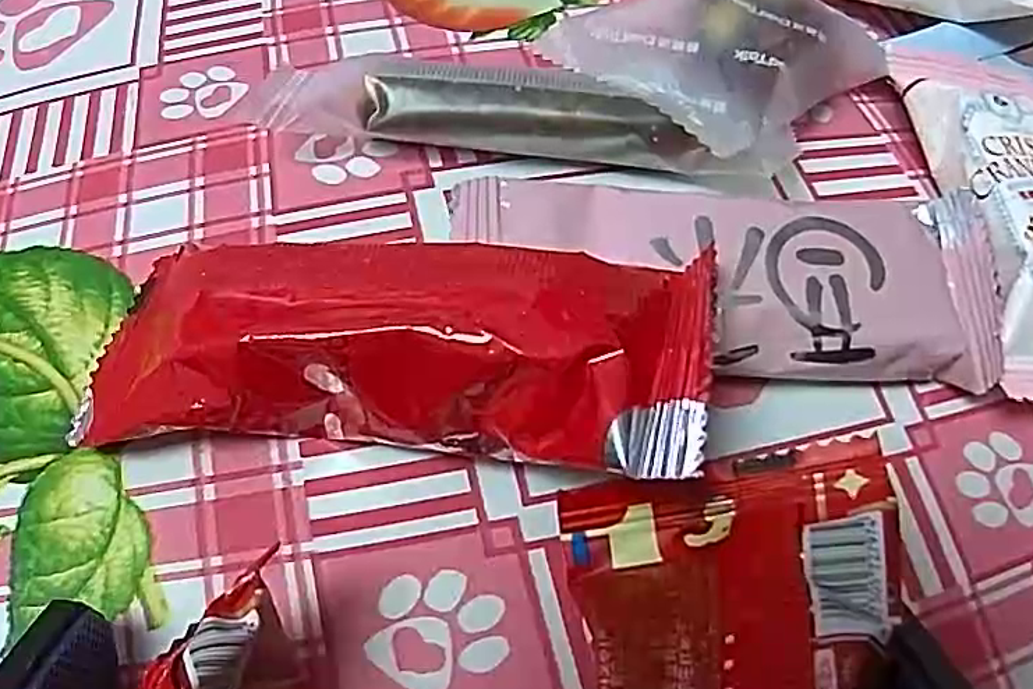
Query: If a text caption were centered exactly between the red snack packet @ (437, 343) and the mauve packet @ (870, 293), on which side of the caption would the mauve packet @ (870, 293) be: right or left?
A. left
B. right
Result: B
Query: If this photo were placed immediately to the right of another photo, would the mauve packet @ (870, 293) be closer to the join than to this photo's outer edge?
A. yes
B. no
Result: B
